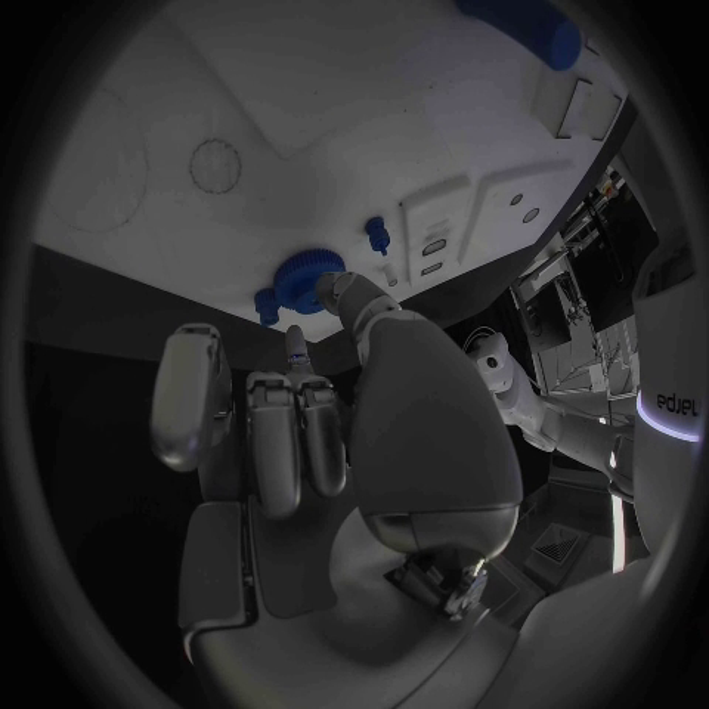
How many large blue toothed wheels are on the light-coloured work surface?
There is one large blue toothed wheel on the work surface.
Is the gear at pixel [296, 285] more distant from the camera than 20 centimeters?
No.
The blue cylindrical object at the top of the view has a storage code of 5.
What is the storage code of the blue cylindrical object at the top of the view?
The storage code of the blue cylindrical object is 5.
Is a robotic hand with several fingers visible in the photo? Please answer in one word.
Yes
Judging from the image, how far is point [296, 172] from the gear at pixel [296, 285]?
They're about 6.9 centimeters apart.
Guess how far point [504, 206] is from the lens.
Approximately 12.6 centimeters.
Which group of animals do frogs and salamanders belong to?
Frogs and salamanders belong to the amphibians.
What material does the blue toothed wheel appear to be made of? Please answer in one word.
Plastic
